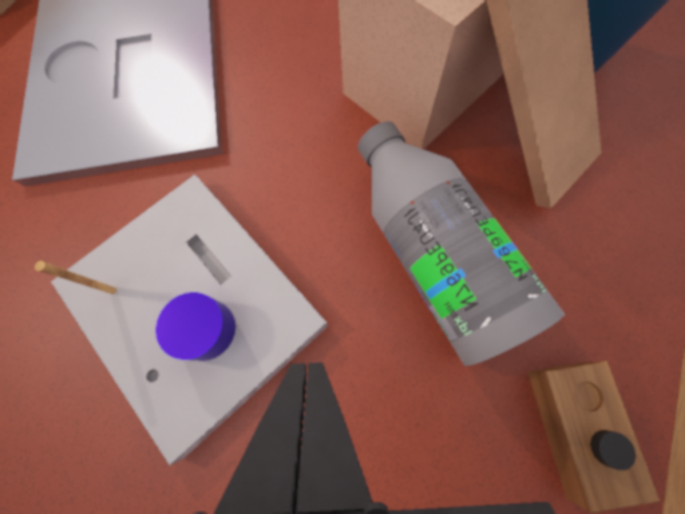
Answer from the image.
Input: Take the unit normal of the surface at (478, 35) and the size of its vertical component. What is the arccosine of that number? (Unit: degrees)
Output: About 90°.
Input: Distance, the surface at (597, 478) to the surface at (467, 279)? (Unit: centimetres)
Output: About 12 centimetres.
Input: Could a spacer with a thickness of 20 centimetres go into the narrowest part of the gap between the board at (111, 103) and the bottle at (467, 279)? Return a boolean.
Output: False
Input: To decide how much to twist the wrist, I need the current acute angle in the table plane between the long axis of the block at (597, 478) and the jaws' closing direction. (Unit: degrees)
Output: About 83°.
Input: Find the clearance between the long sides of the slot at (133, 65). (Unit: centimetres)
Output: About 3 centimetres.
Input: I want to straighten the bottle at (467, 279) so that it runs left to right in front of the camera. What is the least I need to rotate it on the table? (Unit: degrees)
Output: About 62°.
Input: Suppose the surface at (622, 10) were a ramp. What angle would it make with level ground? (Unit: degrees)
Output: About 82°.
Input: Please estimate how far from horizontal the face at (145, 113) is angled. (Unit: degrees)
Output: About 0°.
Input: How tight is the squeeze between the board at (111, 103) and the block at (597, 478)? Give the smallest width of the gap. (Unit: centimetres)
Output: About 27 centimetres.
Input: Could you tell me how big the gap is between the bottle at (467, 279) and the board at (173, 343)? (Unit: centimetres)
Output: About 6 centimetres.
